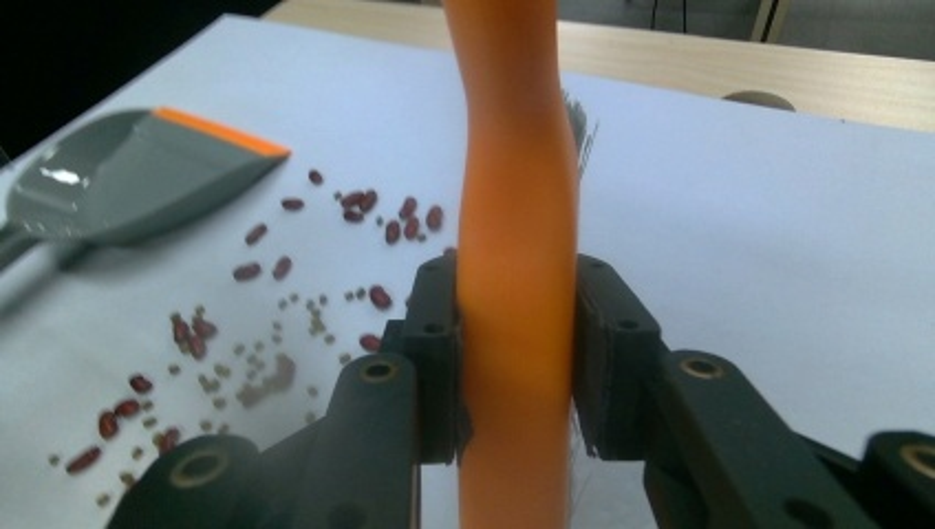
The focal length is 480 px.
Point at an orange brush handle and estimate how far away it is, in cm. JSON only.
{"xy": [517, 252], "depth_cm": 8.2}
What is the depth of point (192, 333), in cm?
26.7
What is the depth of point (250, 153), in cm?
35.3
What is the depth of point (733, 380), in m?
0.066
